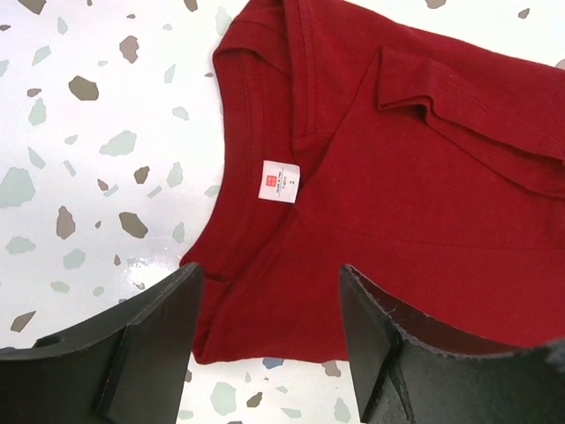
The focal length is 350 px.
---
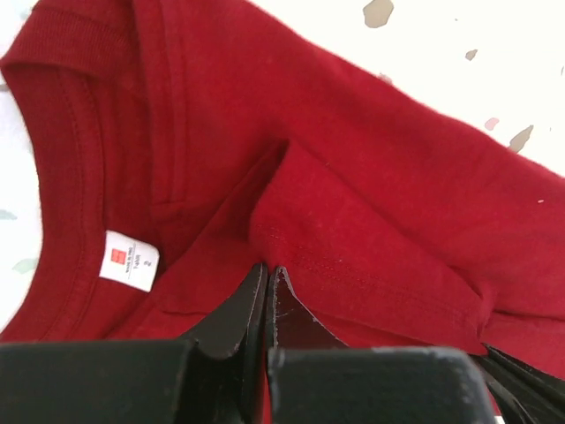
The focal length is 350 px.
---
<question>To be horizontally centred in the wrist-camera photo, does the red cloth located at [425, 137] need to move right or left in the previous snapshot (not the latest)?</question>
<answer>left</answer>
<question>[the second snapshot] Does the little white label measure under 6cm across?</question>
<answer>Yes</answer>
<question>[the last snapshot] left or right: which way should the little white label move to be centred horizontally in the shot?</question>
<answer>right</answer>
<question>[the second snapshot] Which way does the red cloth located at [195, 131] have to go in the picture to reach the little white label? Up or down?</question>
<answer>down</answer>
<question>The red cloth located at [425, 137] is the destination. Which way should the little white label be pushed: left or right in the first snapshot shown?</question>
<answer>right</answer>
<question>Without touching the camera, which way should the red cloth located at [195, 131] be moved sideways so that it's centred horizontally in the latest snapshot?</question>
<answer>right</answer>
